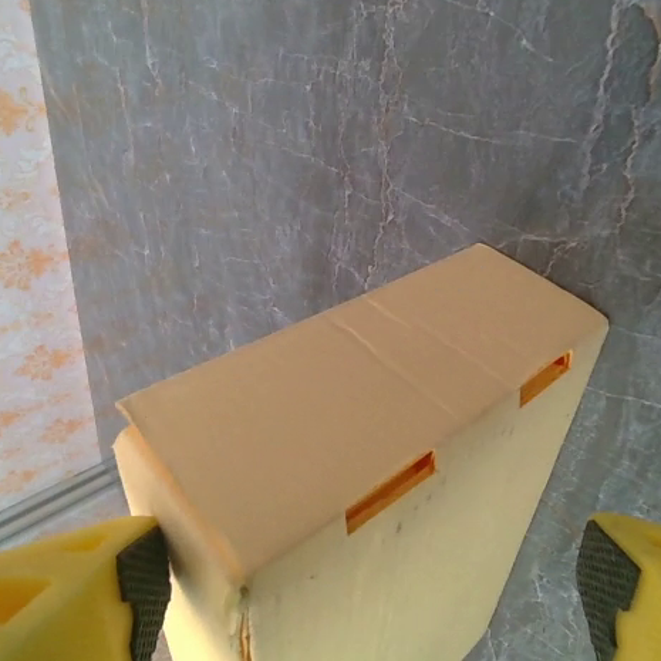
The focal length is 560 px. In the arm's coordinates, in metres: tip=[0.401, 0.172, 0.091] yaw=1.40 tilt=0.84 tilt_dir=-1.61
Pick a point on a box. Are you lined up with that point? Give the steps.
Box: at (339, 420)
Spot straight below the gripper: (374, 538)
Error right in the picture ≈ -0.012 m
Error up in the picture ≈ 0.016 m
Picture right, in the arm's axes = (cos(yaw), sin(yaw)) = (cos(1.40), sin(1.40)) = (0.170, 0.985)
Picture up, in the arm's axes = (-sin(yaw), cos(yaw)) = (-0.985, 0.170)
Move = error right × picture right + error up × picture up = -0.012 × (0.170, 0.985) + 0.016 × (-0.985, 0.170) = (-0.018, -0.009) m
Target = tip + move = (0.401, 0.172) + (-0.018, -0.009) = (0.383, 0.163) m
Distance to move = √((-0.018)² + (-0.009)²) = 0.02012 m
Lined up (within 0.02 m)? 0.02012 ≥ 0.02, so no
